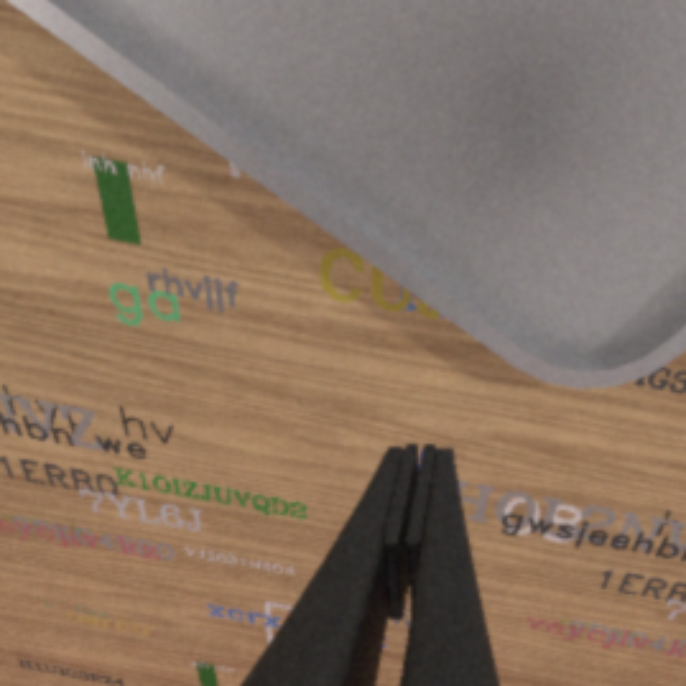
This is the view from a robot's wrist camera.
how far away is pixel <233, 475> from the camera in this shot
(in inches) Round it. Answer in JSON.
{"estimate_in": 11}
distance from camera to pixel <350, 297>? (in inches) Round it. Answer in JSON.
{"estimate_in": 9}
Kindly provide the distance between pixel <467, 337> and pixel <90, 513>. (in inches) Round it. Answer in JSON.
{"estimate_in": 9}
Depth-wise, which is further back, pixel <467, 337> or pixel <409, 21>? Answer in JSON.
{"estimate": "pixel <467, 337>"}
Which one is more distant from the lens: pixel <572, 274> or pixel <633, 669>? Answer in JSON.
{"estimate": "pixel <633, 669>"}
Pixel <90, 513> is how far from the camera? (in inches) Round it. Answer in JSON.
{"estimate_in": 13}
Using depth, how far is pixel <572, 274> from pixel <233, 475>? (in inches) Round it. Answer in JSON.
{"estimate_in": 7}
